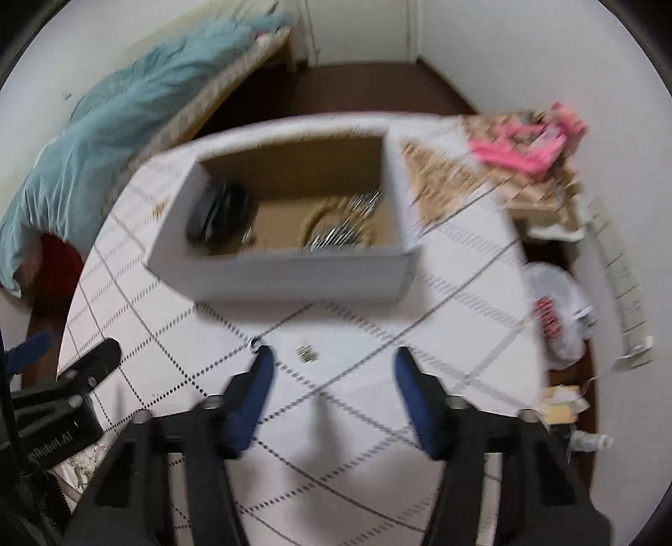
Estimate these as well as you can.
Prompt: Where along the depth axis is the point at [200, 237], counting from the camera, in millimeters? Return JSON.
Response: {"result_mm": 189}

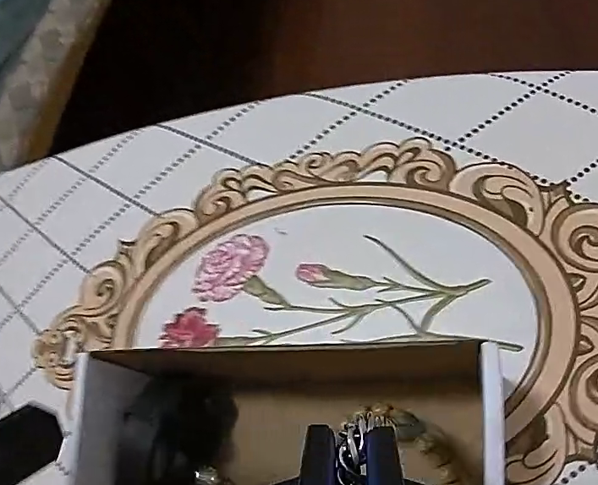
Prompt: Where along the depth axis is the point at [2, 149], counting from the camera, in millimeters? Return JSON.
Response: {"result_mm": 501}

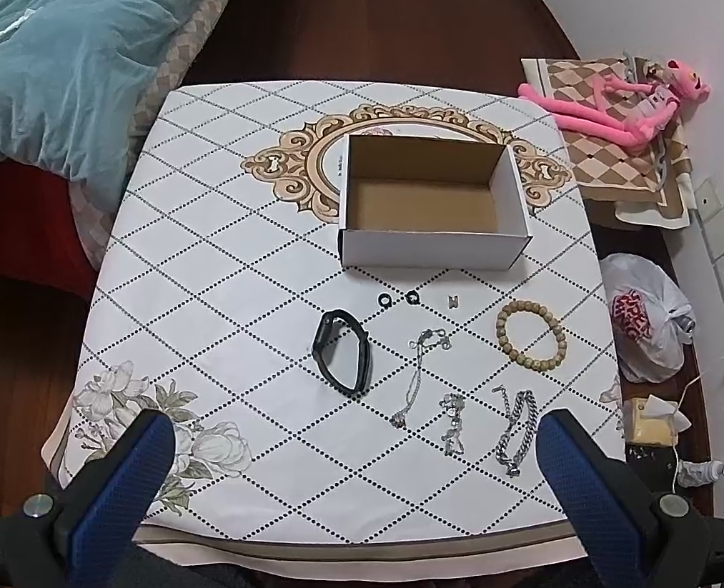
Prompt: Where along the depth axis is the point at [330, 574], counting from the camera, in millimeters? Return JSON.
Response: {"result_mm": 336}

